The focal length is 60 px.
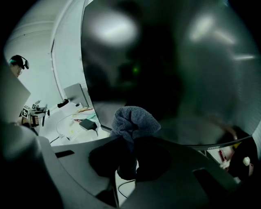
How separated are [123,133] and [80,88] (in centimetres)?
56.2

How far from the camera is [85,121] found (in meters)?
0.270

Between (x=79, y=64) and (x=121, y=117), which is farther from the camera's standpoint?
(x=79, y=64)

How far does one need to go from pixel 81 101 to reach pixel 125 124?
670 millimetres

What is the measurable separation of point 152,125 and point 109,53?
129mm

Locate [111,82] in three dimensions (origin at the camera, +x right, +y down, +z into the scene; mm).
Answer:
(-34, -35, 99)

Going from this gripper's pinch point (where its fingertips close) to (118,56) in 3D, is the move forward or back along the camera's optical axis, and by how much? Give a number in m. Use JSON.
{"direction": "back", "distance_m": 0.032}

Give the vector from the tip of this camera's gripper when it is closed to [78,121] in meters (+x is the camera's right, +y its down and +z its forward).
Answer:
(-0.382, 0.080, 0.255)

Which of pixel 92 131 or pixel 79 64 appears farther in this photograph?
pixel 79 64

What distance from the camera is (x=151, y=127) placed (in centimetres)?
8.8

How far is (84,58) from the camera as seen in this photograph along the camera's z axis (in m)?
0.094

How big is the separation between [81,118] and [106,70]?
1.482 ft

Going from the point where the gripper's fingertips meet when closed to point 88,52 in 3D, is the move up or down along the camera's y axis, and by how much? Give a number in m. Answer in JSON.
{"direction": "up", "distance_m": 0.151}

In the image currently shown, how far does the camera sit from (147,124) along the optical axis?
8.9 cm

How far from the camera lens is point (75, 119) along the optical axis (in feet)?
1.215

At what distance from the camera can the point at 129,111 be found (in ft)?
0.324

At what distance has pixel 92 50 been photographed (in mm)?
81

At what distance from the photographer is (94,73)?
10.2 cm

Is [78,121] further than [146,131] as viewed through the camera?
Yes

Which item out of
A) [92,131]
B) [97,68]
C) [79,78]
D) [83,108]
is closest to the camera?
[97,68]

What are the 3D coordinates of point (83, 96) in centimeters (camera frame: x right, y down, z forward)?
(-42.7, -6.5, 46.6)

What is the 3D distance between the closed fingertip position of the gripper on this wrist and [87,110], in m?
0.539

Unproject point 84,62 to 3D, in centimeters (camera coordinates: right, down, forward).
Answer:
(-9.8, -8.8, 9.8)

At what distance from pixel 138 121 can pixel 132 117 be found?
0.033 ft

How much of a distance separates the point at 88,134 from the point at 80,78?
0.476m

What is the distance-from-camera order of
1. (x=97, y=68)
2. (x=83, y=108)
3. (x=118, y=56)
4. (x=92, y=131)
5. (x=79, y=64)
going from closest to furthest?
(x=118, y=56) → (x=97, y=68) → (x=92, y=131) → (x=79, y=64) → (x=83, y=108)

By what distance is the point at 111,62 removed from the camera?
8.2cm
